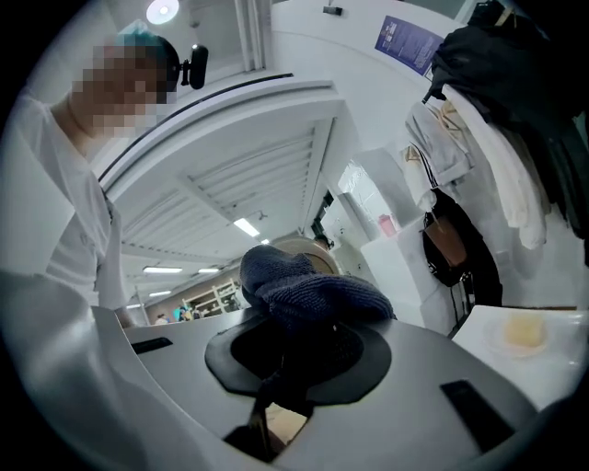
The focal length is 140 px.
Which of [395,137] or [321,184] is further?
[321,184]

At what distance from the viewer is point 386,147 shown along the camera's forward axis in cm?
97.3

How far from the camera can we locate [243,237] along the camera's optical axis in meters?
3.94

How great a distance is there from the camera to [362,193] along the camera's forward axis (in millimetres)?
1075

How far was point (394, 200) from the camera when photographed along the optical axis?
2.871ft

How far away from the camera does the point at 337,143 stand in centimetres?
157.5

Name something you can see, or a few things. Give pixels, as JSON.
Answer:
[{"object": "dark blue knitted cloth", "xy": [308, 293]}]

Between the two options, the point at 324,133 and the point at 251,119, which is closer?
the point at 251,119

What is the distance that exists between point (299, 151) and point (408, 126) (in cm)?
171.0

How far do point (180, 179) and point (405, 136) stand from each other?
6.627 ft

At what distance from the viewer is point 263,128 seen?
3.613ft

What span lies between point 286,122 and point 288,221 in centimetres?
343.3

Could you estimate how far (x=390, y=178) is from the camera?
3.007ft

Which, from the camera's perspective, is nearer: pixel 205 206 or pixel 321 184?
pixel 205 206

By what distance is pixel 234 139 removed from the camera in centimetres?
106.9

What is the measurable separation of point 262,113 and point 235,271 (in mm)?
5385

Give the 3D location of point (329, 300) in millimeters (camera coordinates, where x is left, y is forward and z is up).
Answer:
(-18, 81, -42)

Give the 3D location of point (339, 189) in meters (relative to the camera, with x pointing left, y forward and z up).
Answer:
(-0.595, 2.064, 0.700)
